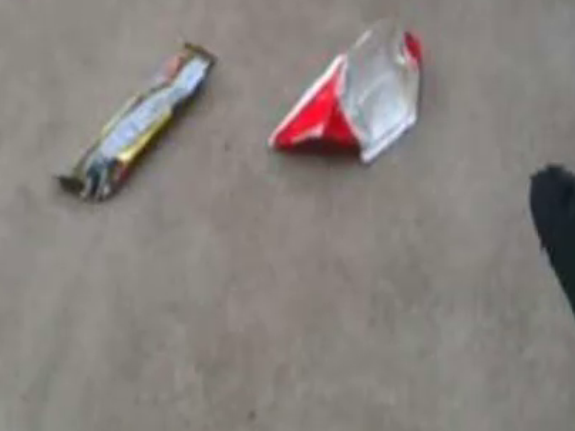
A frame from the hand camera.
closest to cam between the spot at pixel (449, 386) and the spot at pixel (346, 151)? Answer in a sentence.
Answer:
It's the spot at pixel (449, 386).
How far away from the viewer does the spot at pixel (261, 179) sit (inches)? Tell me briefly.
Answer:
Estimated at 25.5 inches.
Judging from the image, how far is the spot at pixel (301, 197) from the spot at pixel (449, 386) (inches)? Tell me briefly.
Answer:
~7.3 inches
Quick one: depth of the spot at pixel (301, 197) (inches)? Tell me briefly.
Answer:
Looks like 24.9 inches.
How far is the spot at pixel (370, 70) to the spot at pixel (261, 179) (inches)? Tell me briefly.
Answer:
About 4.9 inches.
How long would a straight line from the spot at pixel (346, 151) to the spot at pixel (350, 128) be (inches)? Tell me briefly.
Answer:
1.3 inches or so.
Depth estimate for the spot at pixel (97, 258), please. I need it in inches. Answer in a sentence.
Answer:
That's 24.4 inches.
